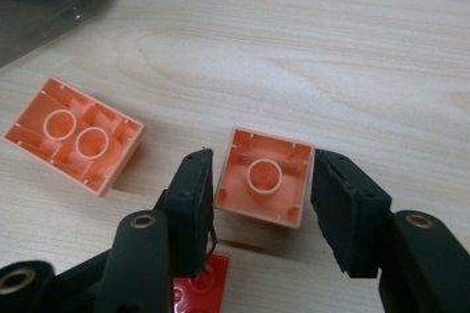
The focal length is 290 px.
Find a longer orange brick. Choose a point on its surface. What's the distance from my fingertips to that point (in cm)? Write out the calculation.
Where the fingertips would meet: pixel (260, 169), depth ~ 11.2 cm
Longer orange brick: pixel (75, 135), depth ~ 11.6 cm
Ahead = object depth - fingertip depth = 11.6 - 11.2 = 0.4 cm
Right of the fingertips ~ -7.4 cm
Down from the fingertips ~ -1.4 cm
Total distance = sqrt(ahead**2 + right**2 + down**2) = sqrt(0.4**2 + (-7.4)**2 + (-1.4)**2) = 7.5 cm
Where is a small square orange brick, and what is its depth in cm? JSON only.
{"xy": [262, 175], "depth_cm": 10.1}
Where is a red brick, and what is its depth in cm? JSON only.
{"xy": [205, 287], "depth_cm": 9.9}
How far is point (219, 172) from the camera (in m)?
0.132
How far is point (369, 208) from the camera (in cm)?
6.9
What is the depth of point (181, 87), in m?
0.143
